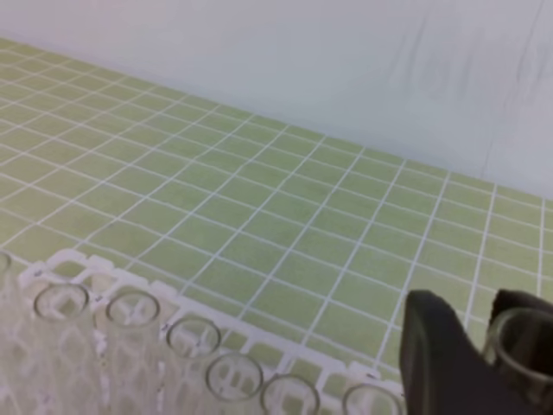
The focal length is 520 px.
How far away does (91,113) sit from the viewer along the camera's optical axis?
0.613 metres

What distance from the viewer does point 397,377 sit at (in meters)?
0.339

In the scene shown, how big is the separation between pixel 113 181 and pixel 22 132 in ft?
0.454

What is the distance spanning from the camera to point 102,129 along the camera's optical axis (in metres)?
0.582

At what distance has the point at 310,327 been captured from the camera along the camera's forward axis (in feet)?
1.207

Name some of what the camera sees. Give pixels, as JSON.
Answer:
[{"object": "test tube", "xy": [523, 347]}]

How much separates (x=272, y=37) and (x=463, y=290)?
364mm

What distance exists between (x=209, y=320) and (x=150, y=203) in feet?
0.503

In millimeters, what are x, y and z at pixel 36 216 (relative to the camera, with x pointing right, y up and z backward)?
(-190, 5, -437)

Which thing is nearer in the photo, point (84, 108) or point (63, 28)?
point (84, 108)

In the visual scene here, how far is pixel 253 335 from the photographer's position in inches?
13.97

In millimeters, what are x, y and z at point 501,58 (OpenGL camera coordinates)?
(232, 163, -525)

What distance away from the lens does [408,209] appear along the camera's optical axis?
1.699 ft

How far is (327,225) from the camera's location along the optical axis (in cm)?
47.9

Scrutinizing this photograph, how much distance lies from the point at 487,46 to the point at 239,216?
0.300 metres

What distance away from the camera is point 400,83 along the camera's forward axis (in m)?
0.580

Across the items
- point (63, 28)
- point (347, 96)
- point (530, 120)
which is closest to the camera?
point (530, 120)

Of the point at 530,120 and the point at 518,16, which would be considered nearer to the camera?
the point at 518,16
